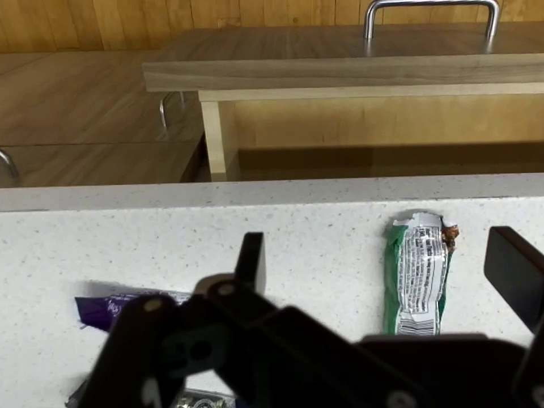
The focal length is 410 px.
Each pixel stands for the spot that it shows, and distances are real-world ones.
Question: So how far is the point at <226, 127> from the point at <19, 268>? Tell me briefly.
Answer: About 18.8 cm.

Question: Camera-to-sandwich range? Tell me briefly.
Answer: I can't tell, because I don't see any sandwich.

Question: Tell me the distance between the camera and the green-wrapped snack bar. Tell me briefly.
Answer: That's 27.5 cm.

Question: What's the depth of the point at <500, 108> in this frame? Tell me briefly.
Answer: About 39.4 cm from the camera.

